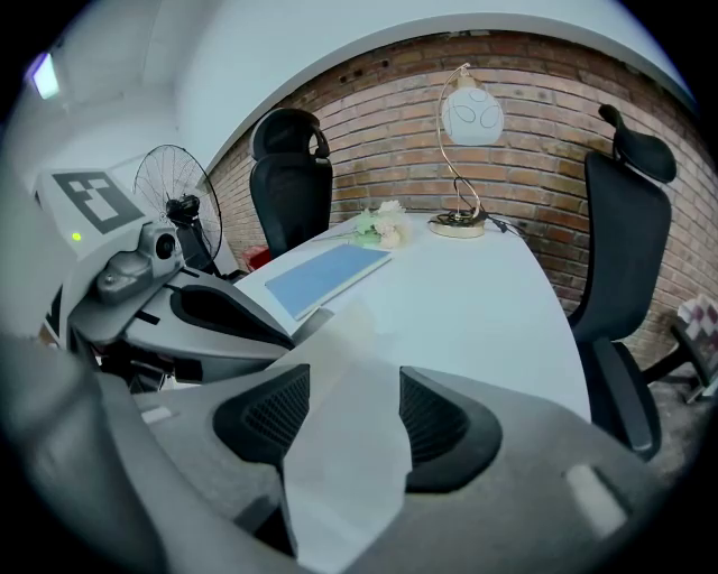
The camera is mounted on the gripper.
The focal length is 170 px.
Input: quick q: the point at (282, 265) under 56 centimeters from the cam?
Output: yes
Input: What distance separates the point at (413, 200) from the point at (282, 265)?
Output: around 56.3 centimeters
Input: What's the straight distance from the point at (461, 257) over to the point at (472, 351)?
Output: around 21.3 centimeters
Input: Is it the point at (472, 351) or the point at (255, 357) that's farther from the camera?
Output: the point at (472, 351)
